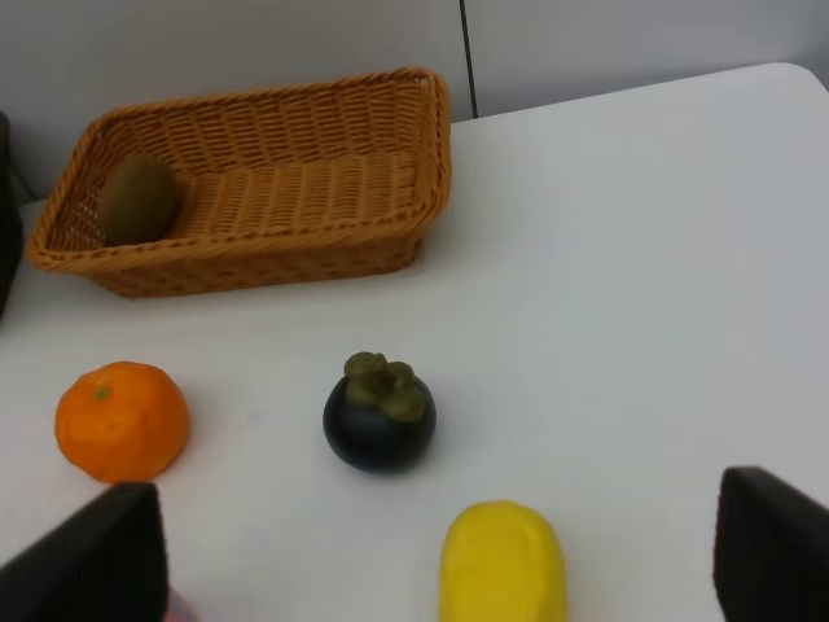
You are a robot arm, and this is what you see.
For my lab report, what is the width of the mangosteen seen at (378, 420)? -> ~5.9 centimetres
